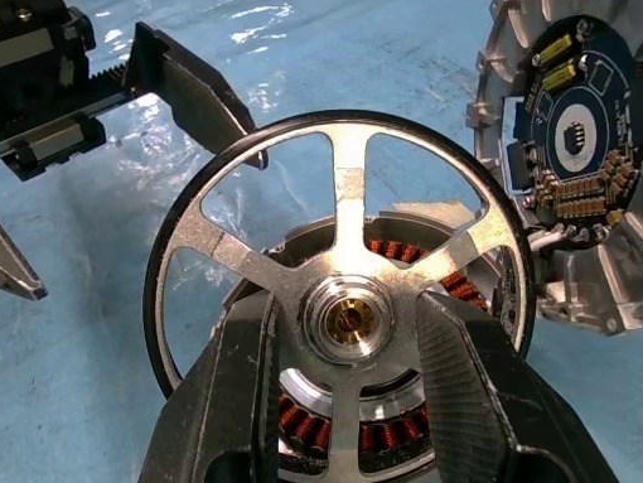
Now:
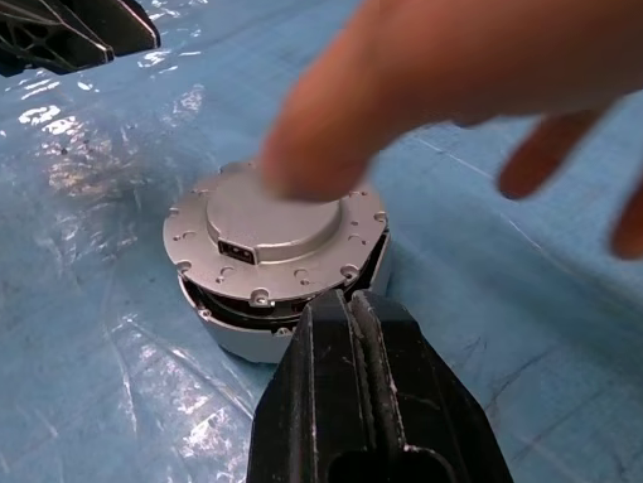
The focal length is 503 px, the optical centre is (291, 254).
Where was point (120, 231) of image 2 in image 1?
hidden
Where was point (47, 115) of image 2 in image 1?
hidden
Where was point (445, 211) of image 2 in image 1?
hidden
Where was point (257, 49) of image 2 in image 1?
[351, 35]
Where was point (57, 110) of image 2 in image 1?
hidden
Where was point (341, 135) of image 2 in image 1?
moved
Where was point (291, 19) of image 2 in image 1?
[396, 1]
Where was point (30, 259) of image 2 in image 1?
[58, 274]
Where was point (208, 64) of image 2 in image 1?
[292, 51]
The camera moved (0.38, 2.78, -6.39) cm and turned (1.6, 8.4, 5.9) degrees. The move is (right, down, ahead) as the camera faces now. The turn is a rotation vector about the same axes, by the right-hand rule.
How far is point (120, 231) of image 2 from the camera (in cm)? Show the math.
Match in image 1: hidden, so can't triangulate
Estimated depth ≈ 29.7 cm
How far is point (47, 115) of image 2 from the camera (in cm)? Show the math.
Match in image 1: hidden, so can't triangulate
Estimated depth ≈ 42.4 cm
